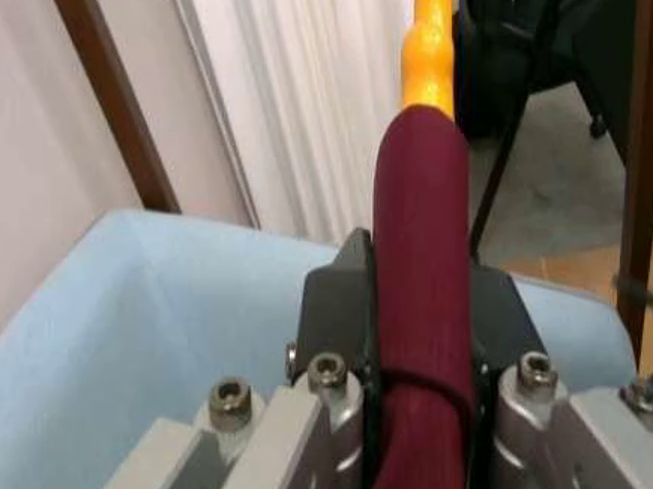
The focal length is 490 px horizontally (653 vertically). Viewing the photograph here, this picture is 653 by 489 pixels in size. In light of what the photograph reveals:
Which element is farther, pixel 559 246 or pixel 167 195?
pixel 559 246

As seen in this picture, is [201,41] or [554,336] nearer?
[554,336]

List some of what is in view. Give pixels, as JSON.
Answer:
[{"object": "red cloth", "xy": [419, 356]}]

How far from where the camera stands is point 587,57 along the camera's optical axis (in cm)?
108.5

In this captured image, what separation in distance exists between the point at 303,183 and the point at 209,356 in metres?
0.527

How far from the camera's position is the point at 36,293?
645 mm

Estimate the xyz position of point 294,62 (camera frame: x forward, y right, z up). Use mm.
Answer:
(1058, -65, 292)

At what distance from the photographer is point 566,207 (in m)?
1.570

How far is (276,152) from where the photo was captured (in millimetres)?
1205

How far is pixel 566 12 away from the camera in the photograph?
1.168 meters

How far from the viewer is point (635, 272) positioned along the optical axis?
0.828 m

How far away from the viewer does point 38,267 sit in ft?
2.346

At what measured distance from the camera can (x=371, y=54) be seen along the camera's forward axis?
1.043 m

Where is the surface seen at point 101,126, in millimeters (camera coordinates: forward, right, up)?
(889, -398, 156)

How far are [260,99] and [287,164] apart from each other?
5.13 inches

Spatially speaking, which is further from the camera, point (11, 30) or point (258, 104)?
point (258, 104)

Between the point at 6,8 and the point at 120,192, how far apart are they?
0.909ft

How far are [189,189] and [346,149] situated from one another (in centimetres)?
36.9
